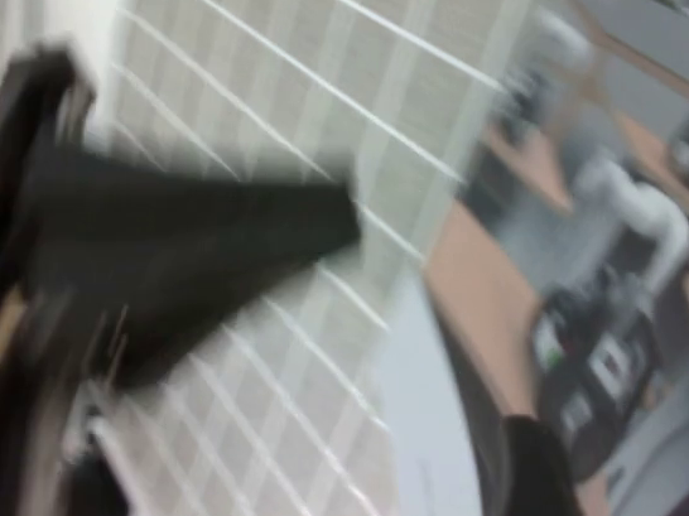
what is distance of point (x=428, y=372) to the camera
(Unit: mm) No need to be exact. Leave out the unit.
312
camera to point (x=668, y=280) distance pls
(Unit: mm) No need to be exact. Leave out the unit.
237
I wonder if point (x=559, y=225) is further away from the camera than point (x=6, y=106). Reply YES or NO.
YES
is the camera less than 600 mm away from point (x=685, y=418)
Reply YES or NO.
YES
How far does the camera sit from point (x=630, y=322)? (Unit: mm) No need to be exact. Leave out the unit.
247
